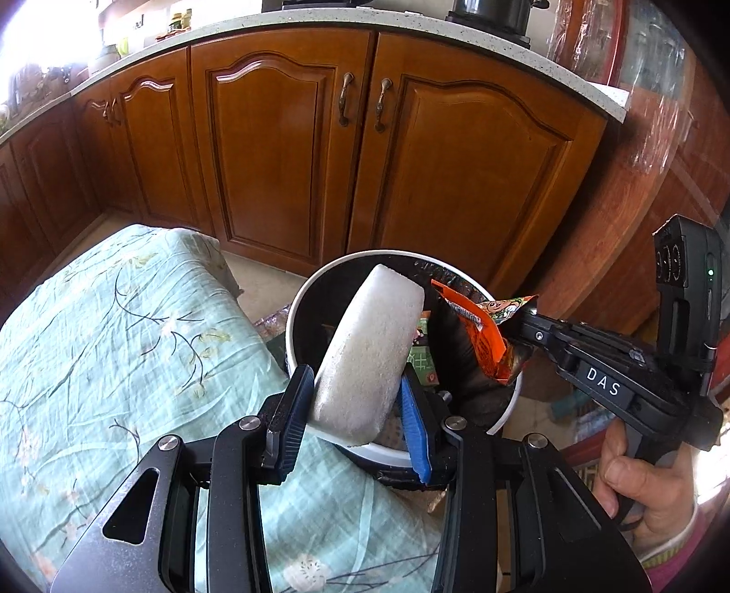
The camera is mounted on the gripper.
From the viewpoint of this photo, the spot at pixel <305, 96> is 18.0 inches away.
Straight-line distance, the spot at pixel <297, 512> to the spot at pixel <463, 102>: 23.6 inches.
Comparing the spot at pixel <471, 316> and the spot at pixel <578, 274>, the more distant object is the spot at pixel <578, 274>.
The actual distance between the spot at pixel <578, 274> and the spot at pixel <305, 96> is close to 27.1 inches.
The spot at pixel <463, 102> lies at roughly 15.1 inches from the camera.
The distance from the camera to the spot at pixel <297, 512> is 5.8 inches.
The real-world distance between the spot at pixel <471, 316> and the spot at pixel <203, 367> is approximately 8.1 inches.
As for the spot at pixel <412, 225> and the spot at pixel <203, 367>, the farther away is the spot at pixel <412, 225>.
